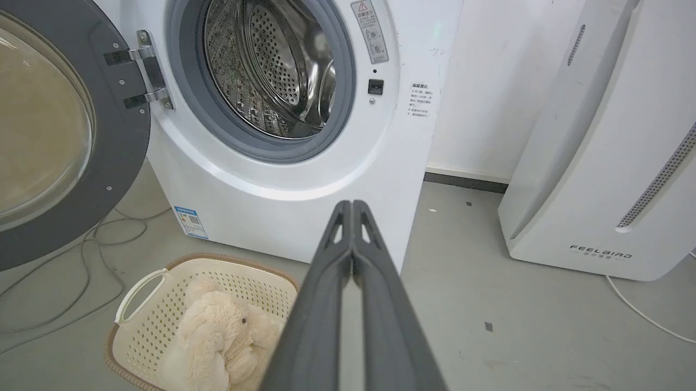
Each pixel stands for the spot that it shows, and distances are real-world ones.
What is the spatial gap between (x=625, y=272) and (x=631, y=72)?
54.0cm

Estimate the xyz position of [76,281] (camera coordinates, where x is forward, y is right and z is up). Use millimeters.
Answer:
(675, -711, -234)

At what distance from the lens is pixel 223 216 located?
2.190 feet

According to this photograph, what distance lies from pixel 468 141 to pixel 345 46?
2.276ft

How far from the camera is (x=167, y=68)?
48.3 cm

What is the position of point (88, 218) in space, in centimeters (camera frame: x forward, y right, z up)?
(46.7, -46.5, -4.6)

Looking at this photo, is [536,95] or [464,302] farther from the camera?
[536,95]

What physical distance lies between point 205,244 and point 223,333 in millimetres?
459

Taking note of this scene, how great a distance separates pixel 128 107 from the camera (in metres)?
0.458

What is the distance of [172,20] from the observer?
0.428 m

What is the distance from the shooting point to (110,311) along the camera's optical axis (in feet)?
2.008

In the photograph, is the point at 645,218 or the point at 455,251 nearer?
the point at 645,218

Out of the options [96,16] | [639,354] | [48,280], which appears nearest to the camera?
[96,16]

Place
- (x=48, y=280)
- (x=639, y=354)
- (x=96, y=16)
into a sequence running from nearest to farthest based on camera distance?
(x=96, y=16) → (x=639, y=354) → (x=48, y=280)

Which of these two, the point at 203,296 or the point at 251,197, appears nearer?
the point at 203,296

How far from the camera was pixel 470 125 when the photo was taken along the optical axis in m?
0.900

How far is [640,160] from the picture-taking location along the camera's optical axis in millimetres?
489

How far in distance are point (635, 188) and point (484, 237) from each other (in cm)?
37.7

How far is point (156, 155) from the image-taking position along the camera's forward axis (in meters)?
0.600

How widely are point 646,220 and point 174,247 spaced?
3.891 feet

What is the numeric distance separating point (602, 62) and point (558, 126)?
15.3 centimetres

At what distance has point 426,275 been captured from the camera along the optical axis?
2.345 ft

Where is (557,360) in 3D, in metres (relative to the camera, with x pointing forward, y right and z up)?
(0.539, 0.440, -0.352)
